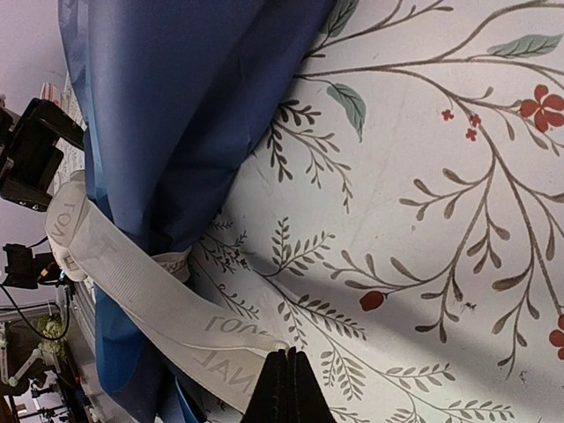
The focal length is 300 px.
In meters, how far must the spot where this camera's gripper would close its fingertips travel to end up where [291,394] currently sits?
0.023

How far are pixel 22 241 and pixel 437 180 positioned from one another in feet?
3.067

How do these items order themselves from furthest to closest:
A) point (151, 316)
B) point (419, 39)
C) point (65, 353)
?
point (65, 353) > point (151, 316) > point (419, 39)

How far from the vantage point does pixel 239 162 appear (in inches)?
5.54

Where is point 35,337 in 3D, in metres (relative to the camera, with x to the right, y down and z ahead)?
(-1.135, 0.583, 0.961)

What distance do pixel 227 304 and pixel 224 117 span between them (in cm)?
10.6

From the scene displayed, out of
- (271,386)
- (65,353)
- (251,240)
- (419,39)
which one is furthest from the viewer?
(65,353)

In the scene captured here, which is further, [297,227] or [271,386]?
[297,227]

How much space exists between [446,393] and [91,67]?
0.548 ft

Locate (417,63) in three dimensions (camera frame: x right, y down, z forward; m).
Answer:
(0.049, -0.053, 0.093)

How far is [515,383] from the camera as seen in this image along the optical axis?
0.073 metres

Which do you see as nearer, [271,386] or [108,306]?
[271,386]

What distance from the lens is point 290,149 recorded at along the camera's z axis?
0.434 feet

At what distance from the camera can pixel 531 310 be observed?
0.072 m

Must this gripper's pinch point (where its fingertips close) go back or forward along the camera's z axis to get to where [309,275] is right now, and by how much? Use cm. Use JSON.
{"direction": "forward", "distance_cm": 3.6}

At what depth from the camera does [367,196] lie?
110mm

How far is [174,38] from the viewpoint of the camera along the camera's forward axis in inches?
2.76

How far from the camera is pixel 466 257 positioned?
8.8cm

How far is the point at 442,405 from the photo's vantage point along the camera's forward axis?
9.0 cm

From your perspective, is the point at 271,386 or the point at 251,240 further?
the point at 251,240

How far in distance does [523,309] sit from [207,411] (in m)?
0.223

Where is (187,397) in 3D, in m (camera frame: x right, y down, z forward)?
(-0.057, 0.110, 0.147)

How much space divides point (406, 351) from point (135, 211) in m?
0.121

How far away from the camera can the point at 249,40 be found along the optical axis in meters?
0.096

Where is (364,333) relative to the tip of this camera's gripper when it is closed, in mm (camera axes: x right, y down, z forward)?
(32, -2, 20)

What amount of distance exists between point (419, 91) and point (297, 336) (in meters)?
0.118

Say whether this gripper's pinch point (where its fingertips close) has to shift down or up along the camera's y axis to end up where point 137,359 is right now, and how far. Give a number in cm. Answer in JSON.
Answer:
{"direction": "down", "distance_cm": 2.3}
